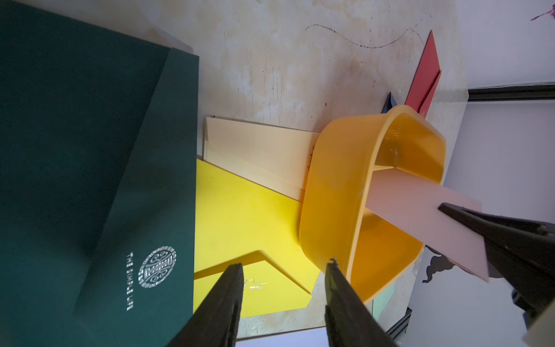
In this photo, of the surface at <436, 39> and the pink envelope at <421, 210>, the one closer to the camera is the pink envelope at <421, 210>.
